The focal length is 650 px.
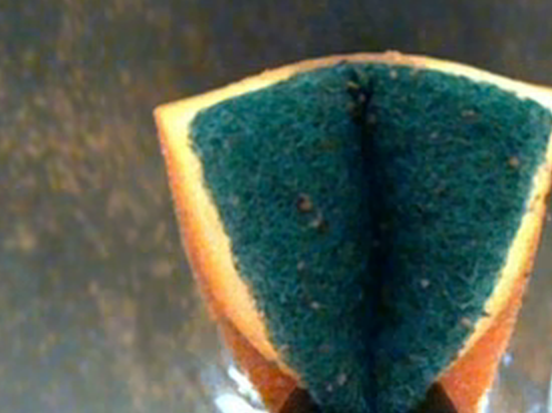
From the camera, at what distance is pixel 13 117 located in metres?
0.157

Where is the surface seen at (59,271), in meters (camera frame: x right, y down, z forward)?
(-0.050, 0.015, 0.162)

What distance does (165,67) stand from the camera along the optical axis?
0.151 metres

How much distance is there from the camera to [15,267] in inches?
6.43

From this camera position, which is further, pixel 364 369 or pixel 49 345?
pixel 49 345

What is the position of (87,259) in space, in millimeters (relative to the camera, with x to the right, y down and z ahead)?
(-43, 12, 161)

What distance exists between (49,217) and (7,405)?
4.8 cm

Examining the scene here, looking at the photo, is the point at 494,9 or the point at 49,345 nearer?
the point at 494,9

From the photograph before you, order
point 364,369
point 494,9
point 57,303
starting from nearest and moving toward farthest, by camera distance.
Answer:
1. point 364,369
2. point 494,9
3. point 57,303

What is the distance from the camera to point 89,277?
6.36 inches

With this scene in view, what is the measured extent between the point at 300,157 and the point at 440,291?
0.025 meters

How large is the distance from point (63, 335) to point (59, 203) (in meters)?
0.032

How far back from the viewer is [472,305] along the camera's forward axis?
0.081m

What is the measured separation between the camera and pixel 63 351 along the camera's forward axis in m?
0.166

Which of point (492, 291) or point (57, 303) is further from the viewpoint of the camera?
point (57, 303)

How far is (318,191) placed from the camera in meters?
0.086

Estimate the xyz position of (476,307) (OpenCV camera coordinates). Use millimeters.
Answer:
(26, 13, 81)

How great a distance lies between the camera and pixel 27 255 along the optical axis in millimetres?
162

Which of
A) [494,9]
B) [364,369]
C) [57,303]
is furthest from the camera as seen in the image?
[57,303]

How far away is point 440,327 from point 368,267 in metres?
0.012

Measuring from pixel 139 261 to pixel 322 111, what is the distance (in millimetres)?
84

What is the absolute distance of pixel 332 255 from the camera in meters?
0.084
